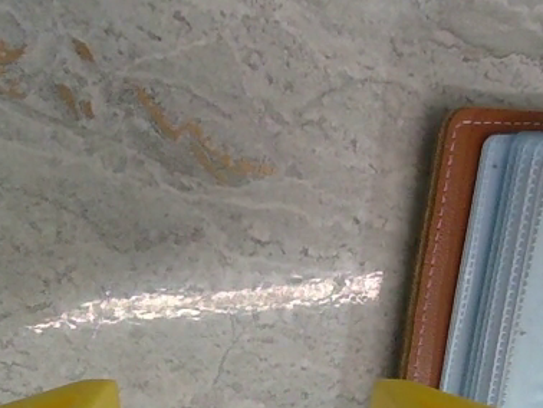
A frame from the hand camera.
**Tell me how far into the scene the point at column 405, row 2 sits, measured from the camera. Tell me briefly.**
Seen from the camera, the point at column 405, row 2 lies at a depth of 12.1cm.

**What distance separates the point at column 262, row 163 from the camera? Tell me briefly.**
Looking through the camera, the point at column 262, row 163 is about 12.1cm away.

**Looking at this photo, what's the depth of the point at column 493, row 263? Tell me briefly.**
From the viewpoint of this photo, the point at column 493, row 263 is 13.5cm away.

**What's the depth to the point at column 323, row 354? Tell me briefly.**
The estimated depth of the point at column 323, row 354 from the camera is 14.1cm.

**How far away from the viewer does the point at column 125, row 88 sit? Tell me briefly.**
The point at column 125, row 88 is at a depth of 10.7cm.

